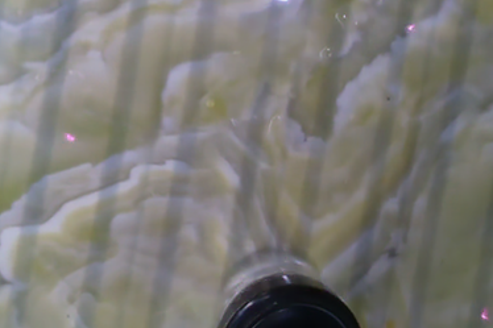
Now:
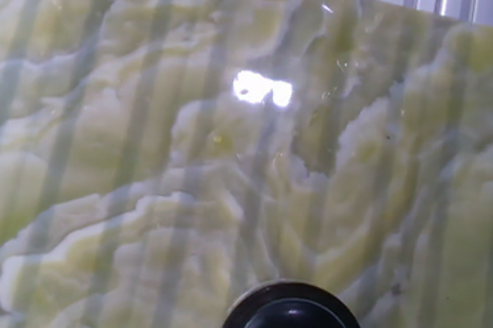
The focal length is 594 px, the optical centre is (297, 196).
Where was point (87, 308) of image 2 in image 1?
[87, 276]
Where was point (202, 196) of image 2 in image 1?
[197, 164]
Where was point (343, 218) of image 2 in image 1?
[340, 183]
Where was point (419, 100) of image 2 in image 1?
[422, 56]
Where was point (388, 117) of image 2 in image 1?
[389, 76]
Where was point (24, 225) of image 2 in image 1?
[18, 196]
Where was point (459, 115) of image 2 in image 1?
[463, 72]
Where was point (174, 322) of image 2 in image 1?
[174, 288]
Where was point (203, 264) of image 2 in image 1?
[200, 232]
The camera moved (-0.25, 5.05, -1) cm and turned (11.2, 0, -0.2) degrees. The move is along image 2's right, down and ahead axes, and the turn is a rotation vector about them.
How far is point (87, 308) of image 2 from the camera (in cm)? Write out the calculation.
In image 1: (87, 276)
Lens distortion: small
With the camera's turn undone = (87, 276) rotated by (-11.2, 0, 0.2) degrees = (77, 398)
Disparity in y = 398 − 308 = 90 px
Pixels from centre = 398 − 196 = 202 px
Depth = (focal length × move down − pixels from centre × move ahead) ÷ disparity = (594 × 5.05 − 202 × (-1)) ÷ 90 = (2999.7 − (-202)) ÷ 90 = 3201.7 ÷ 90 = 35.6 cm
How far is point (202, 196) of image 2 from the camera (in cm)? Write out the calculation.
In image 1: (197, 164)
Lens distortion: small
With the camera's turn undone = (197, 164) rotated by (-11.2, 0, 0.2) degrees = (196, 280)
Disparity in y = 280 − 196 = 84 px
Pixels from centre = 280 − 196 = 84 px
Depth = (focal length × move down − pixels from centre × move ahead) ÷ disparity = (594 × 5.05 − 84 × (-1)) ÷ 84 = (2999.7 − (-84)) ÷ 84 = 3083.7 ÷ 84 = 36.7 cm
